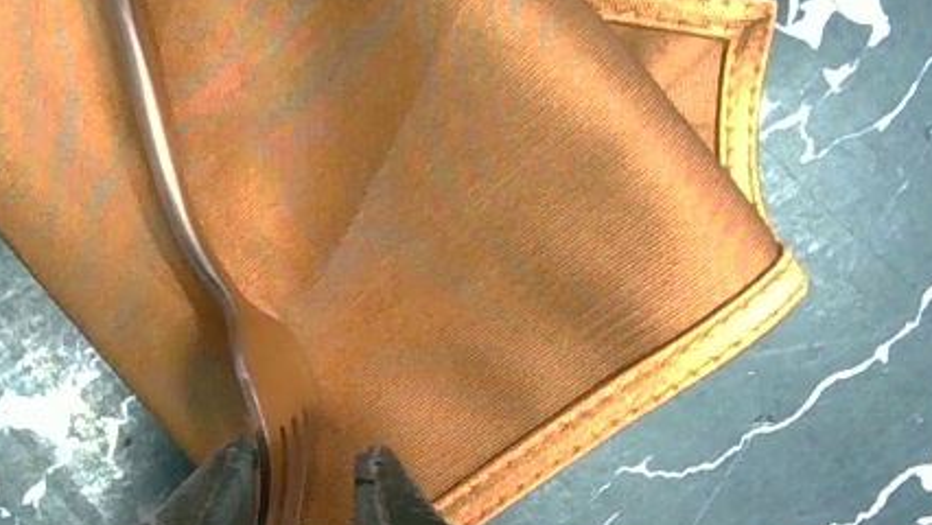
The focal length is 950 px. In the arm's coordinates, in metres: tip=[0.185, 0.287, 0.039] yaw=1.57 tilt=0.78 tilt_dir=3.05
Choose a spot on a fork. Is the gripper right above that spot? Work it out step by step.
Fork: at (265, 348)
Going straight down, the gripper lands at: (294, 452)
Offset right in the picture ≈ -0.004 m
Offset up in the picture ≈ 0.017 m
Picture right, in the arm's axes = (cos(yaw), sin(yaw)) = (cos(1.57), sin(1.57)) = (0.001, 1.000)
Picture up, in the arm's axes = (-sin(yaw), cos(yaw)) = (-1.000, 0.001)
Move = offset right * picture right + offset up * picture up = -0.004 * (0.001, 1.000) + 0.017 * (-1.000, 0.001) = (-0.017, -0.004) m
New position = tip + move = (0.185, 0.287) + (-0.017, -0.004) = (0.168, 0.283) m
Length of the move = sqrt((-0.017)^2 + (-0.004)^2) = 0.017 m
Lined up (within 0.02 m)? 0.017 < 0.02, so yes
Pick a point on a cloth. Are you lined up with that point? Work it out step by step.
Cloth: at (464, 112)
Going straight down, the gripper lands at: (294, 452)
Offset right in the picture ≈ 0.027 m
Offset up in the picture ≈ 0.054 m
Picture right, in the arm's axes = (cos(yaw), sin(yaw)) = (cos(1.57), sin(1.57)) = (0.001, 1.000)
Picture up, in the arm's axes = (-sin(yaw), cos(yaw)) = (-1.000, 0.001)
Move = offset right * picture right + offset up * picture up = 0.027 * (0.001, 1.000) + 0.054 * (-1.000, 0.001) = (-0.054, 0.027) m
New position = tip + move = (0.185, 0.287) + (-0.054, 0.027) = (0.131, 0.314) m
Length of the move = sqrt((-0.054)^2 + 0.027^2) = 0.060 m
Lined up (within 0.02 m)? 0.060 >= 0.02, so no
